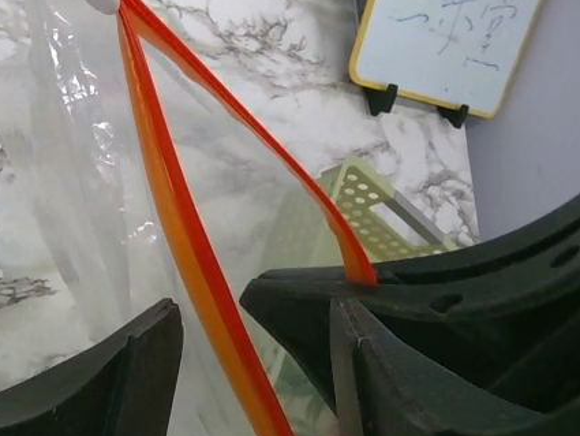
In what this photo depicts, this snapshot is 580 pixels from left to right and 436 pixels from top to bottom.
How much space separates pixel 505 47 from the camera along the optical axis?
70.3cm

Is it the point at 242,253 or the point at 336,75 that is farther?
the point at 336,75

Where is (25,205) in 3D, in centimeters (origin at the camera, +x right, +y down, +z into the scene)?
(-17.8, -0.8, 35.5)

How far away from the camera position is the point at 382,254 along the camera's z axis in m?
0.563

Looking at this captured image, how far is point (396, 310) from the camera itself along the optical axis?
155mm

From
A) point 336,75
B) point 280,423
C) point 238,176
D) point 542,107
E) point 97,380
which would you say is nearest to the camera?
point 97,380

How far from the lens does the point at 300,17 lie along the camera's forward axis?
0.566m

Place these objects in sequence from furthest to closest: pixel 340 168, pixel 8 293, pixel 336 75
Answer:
pixel 336 75, pixel 340 168, pixel 8 293

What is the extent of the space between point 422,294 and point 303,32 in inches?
18.20

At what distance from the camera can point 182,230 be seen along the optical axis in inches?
6.13

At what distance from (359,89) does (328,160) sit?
10.7 centimetres

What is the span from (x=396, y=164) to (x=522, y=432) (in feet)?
1.981

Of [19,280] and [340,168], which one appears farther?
[340,168]

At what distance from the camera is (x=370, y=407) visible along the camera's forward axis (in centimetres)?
9.2

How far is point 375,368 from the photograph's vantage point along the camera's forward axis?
93 millimetres

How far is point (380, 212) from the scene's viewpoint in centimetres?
56.9

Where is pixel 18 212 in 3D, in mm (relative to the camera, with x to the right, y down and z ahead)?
(-181, -4, 352)

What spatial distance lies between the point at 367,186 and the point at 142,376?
1.276 feet

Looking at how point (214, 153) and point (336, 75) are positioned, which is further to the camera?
point (336, 75)

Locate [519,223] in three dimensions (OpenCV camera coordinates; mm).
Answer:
(313, 8, 734)

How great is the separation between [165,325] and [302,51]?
18.85 inches

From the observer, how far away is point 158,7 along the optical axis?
0.454 meters

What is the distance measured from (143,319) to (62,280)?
27.0 centimetres
